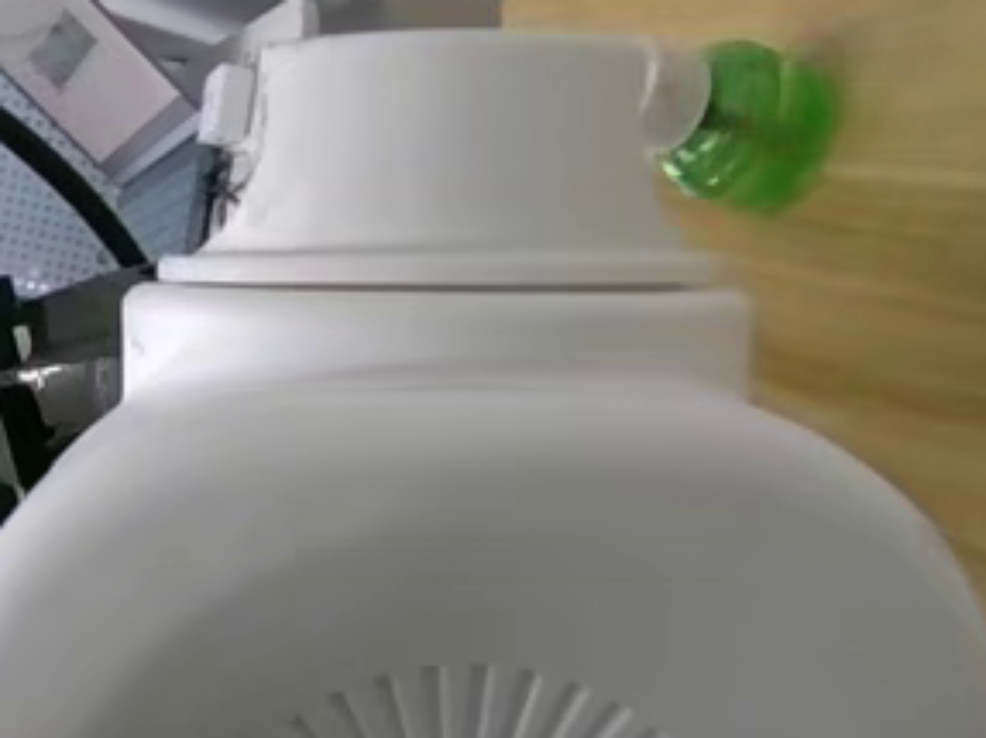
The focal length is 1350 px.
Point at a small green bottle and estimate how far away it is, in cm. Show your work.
Location: (757, 145)
Edge pixels: (726, 201), (785, 55)
Size in pixels = √((785 − 726)² + (201 − 55)²) = 157 px
True size ≈ 4.1 cm
Distance from the camera = focal length × true size / size in pixels = 1350 × 4.1 / 157 = 35.3 cm
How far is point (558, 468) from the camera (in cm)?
6.5
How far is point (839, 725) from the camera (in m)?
0.067
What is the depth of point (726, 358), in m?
0.073
